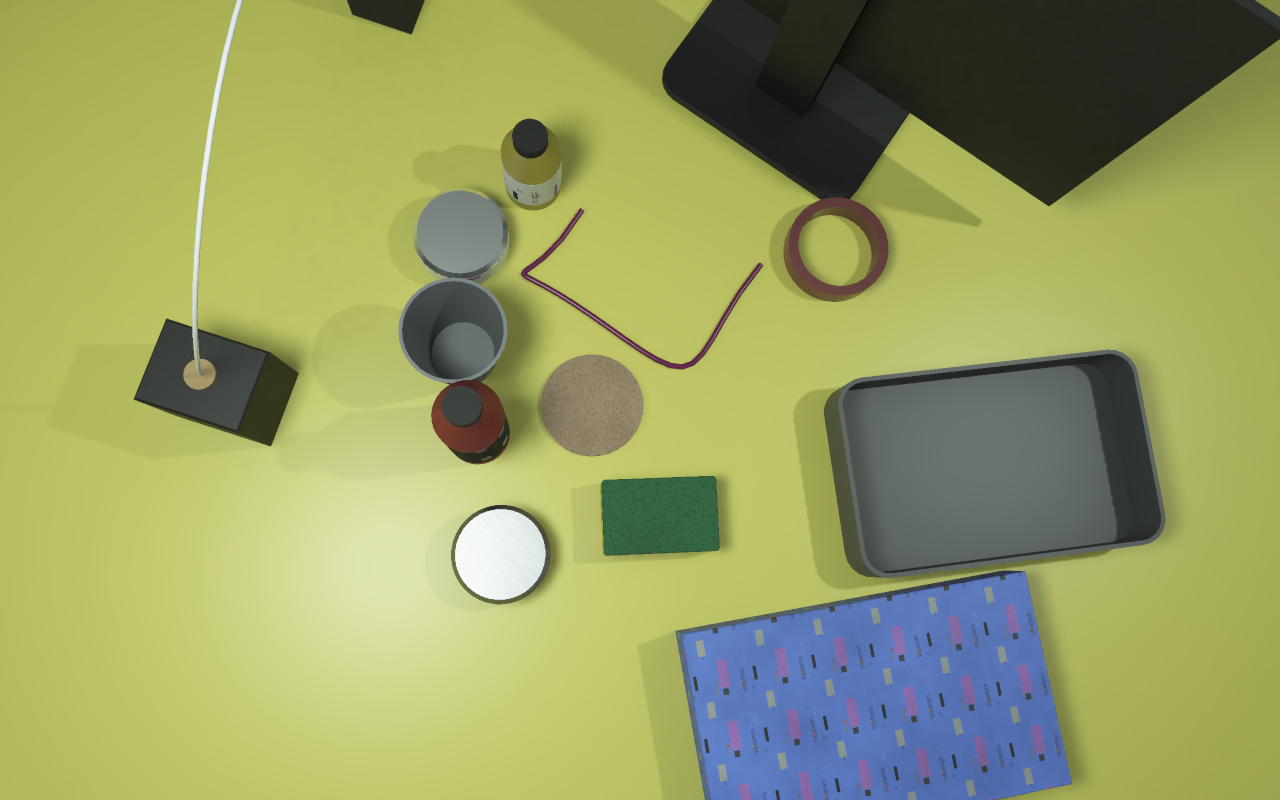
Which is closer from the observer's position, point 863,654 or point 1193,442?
point 863,654

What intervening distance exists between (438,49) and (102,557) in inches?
21.73

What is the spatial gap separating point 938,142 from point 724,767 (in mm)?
619

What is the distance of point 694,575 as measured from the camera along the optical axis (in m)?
0.967

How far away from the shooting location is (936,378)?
3.260 ft

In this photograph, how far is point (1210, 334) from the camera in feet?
3.410

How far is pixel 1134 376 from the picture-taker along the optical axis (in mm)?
972

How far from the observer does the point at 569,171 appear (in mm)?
1015

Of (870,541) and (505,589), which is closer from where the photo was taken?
(505,589)

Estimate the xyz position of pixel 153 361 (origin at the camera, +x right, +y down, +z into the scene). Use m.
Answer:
(-0.389, -0.031, 0.858)

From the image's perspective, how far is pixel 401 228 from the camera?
0.994m

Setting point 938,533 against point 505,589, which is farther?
point 938,533

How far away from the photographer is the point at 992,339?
1.022 meters

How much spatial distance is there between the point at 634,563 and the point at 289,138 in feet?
1.661

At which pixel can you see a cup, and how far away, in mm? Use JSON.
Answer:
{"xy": [453, 330], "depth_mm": 980}

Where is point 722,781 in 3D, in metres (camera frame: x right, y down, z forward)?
(0.069, 0.317, 0.892)

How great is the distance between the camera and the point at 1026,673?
92.5 cm

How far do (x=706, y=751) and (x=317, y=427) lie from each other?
44.1cm
